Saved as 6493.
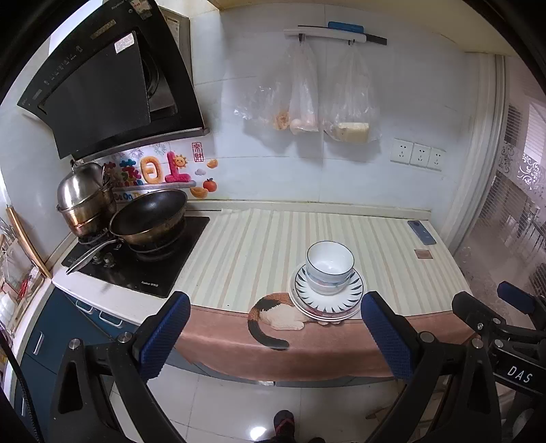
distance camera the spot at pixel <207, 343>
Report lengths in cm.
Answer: Around 43.1 cm
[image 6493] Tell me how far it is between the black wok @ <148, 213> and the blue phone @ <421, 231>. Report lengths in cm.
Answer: Around 111.8 cm
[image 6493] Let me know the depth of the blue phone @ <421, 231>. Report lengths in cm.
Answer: Around 73.1 cm
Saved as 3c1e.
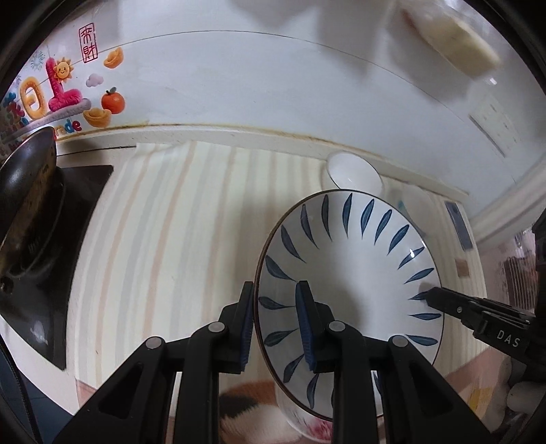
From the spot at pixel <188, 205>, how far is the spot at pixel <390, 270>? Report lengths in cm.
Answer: Around 29.3 cm
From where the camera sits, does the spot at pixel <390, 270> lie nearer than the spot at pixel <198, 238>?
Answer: Yes
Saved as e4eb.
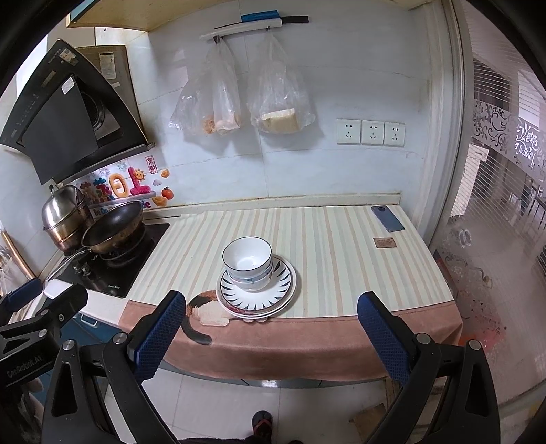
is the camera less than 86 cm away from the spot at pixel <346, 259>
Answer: Yes
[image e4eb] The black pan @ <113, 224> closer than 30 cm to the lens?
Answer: No
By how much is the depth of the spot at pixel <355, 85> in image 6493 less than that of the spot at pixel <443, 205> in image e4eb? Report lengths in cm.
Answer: 11.7 cm
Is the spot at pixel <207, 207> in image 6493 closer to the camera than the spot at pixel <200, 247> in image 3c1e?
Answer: No
